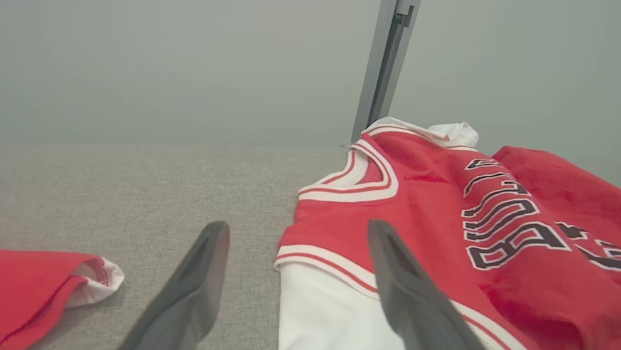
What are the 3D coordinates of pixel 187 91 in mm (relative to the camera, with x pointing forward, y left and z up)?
(577, 202, 137)

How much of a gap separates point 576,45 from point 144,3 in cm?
78.2

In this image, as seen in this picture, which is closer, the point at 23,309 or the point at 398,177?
the point at 23,309

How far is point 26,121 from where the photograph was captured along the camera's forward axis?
53.2cm

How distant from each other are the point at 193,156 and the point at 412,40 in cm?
47.2

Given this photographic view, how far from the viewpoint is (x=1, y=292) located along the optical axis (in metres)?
0.16

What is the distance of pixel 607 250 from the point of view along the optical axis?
0.780 ft

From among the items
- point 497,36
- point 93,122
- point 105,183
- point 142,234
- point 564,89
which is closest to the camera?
point 142,234

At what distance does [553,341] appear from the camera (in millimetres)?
172

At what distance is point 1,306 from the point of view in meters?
0.15

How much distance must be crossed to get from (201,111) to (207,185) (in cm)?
34.6

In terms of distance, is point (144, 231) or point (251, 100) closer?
point (144, 231)

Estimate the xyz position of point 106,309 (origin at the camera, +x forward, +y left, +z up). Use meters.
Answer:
(0.177, 0.106, -0.069)

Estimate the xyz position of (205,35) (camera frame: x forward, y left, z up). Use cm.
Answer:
(53.8, 16.1, 21.3)

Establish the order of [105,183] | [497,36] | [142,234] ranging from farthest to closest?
[497,36] > [105,183] > [142,234]

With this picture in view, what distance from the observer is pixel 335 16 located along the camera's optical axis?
0.58 meters

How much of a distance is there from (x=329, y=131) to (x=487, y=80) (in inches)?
12.96

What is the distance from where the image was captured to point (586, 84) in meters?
0.74

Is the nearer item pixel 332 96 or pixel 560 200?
pixel 560 200

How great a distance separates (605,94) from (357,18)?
0.60 metres

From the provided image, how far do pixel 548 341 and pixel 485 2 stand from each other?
0.61 m

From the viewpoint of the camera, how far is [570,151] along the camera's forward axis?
827 mm

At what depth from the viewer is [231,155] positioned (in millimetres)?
353
